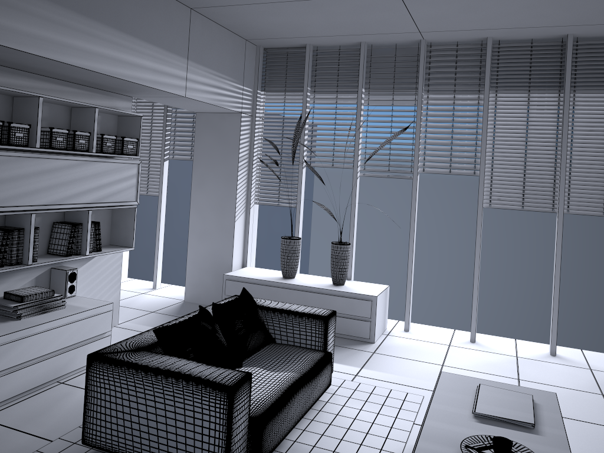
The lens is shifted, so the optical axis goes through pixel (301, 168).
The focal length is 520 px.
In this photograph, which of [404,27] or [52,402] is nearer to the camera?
[52,402]

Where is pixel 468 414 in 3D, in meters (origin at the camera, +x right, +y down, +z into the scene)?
(0.85, 1.26, 2.66)

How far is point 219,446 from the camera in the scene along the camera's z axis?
245 centimetres

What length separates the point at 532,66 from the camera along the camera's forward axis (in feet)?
17.1

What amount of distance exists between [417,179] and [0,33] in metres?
3.91

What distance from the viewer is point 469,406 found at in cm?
277

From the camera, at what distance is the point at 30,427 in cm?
302

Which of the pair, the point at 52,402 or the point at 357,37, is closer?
the point at 52,402

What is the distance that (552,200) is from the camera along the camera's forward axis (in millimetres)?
5058

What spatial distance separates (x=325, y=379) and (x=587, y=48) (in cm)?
410

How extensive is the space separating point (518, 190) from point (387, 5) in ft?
7.48

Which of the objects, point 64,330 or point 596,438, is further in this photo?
point 64,330

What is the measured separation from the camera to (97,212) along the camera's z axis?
4.69 metres

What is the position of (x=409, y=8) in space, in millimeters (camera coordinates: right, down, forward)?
(927, -1387, 4502)

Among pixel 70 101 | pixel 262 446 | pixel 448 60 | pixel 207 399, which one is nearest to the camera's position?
pixel 207 399

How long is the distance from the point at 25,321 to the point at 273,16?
3.29 metres

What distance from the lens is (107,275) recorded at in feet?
16.0

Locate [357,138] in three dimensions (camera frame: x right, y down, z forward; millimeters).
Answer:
(602, -331, 5674)

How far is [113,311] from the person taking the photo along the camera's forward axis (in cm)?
498

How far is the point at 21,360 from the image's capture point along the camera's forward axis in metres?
3.36

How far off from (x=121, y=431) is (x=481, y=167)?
396 centimetres

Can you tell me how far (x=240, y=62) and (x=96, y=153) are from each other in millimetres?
2116

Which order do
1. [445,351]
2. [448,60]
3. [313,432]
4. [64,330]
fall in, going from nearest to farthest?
[313,432] < [64,330] < [445,351] < [448,60]
